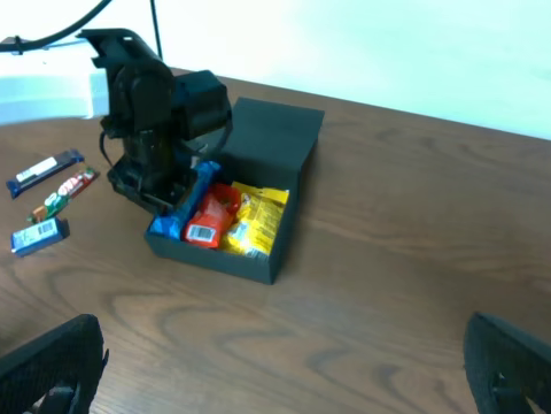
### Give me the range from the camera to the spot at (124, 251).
63.1 cm

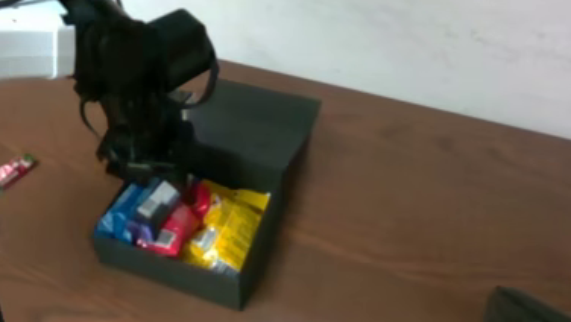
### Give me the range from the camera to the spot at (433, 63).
84.8 cm

